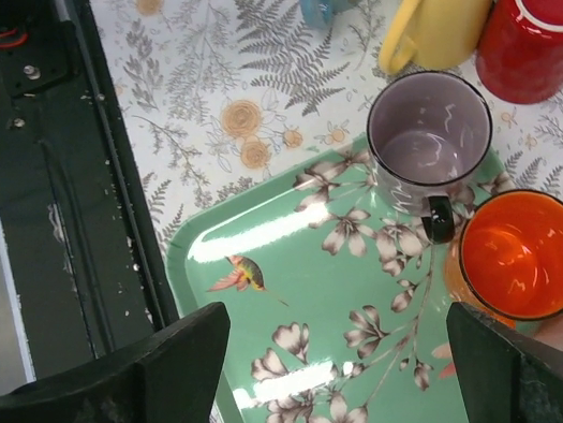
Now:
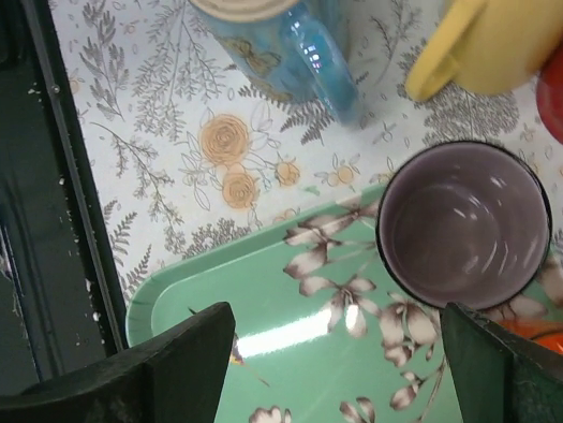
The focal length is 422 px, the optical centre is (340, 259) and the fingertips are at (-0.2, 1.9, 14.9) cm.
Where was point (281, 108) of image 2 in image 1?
[284, 92]
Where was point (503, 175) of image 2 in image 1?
[453, 97]
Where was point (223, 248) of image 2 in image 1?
[242, 195]
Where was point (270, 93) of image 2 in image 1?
[275, 82]
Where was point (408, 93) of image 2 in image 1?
[380, 73]
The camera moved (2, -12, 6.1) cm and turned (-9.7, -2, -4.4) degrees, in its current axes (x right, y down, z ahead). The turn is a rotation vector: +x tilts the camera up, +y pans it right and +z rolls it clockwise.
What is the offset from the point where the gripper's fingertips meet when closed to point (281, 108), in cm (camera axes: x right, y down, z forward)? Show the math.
Same point in image 1: (284, 92)
Lens distortion: small
Without the rotation = (284, 92) rotated by (9.7, 2, 4.4) degrees = (312, 0)
Disparity in y = 0 - 108 = -108 px
Pixels from centre = 0 - 259 = -259 px
Depth = (focal length * move down - pixels from centre * move ahead) / disparity = (422 * (-12) - (-259) * 6.1) / (-108) = (-5064 - (-1579.9)) / (-108) = -3484.1 / (-108) = 32.3 cm
Right of the camera = (x - centre x) * depth / focal length = (281 - 340) * 32.3 / 422 = -4.5 cm
Down from the camera = (y - centre y) * depth / focal length = (108 - 259) * 32.3 / 422 = -11.6 cm
Offset = (right, down, depth) - fingertips = (-4.5, -11.6, 32.3) - (-0.2, 1.9, 14.9) = (-4.3, -13.5, 17.4) cm
Between the fingers? no
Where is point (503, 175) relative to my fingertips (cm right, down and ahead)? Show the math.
Same point in image 1: (453, 97)
Lens distortion: small
Without the rotation = (453, 97) rotated by (9.7, 2, 4.4) degrees = (495, 17)
Disparity in y = 17 - 175 = -158 px
Pixels from centre = 17 - 259 = -242 px
Depth = (focal length * move down - pixels from centre * move ahead) / disparity = (422 * (-12) - (-242) * 6.1) / (-158) = (-5064 - (-1476.2)) / (-158) = -3587.8 / (-158) = 22.7 cm
Right of the camera: about 8.9 cm
Down from the camera: about -4.6 cm
Offset = (right, down, depth) - fingertips = (8.9, -4.6, 22.7) - (-0.2, 1.9, 14.9) = (9.1, -6.5, 7.8) cm
Between the fingers? no
